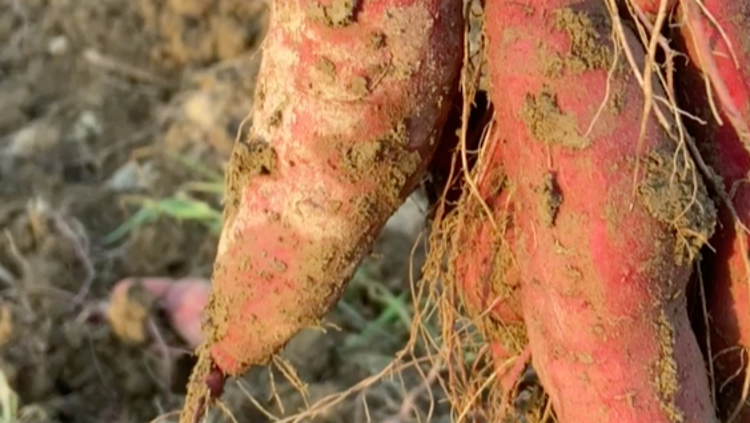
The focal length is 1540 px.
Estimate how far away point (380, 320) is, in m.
0.74
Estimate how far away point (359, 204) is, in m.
0.52
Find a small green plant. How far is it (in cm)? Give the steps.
Location: (177, 206)
Opposite edges: (103, 239), (223, 187)
Apparent span = sqrt((223 - 103)^2 + (239 - 187)^2) = 131 px
Actual span ≈ 6.6 cm
Distance from the camera = focal length * actual span / apparent span = 1540 * 6.6 / 131 = 77.6 cm
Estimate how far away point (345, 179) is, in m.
0.51
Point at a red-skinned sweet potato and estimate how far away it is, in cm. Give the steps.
Location: (492, 267)
Opposite edges: (494, 131), (505, 392)
Apparent span = sqrt((505 - 494)^2 + (392 - 131)^2) = 261 px
Actual span ≈ 9.4 cm
Distance from the camera = focal length * actual span / apparent span = 1540 * 9.4 / 261 = 55.5 cm
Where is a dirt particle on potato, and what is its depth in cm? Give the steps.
Location: (678, 204)
Opposite edges: (653, 152), (698, 252)
Apparent span = sqrt((698 - 653)^2 + (252 - 152)^2) = 110 px
Actual span ≈ 3.5 cm
Distance from the camera = focal length * actual span / apparent span = 1540 * 3.5 / 110 = 49.0 cm
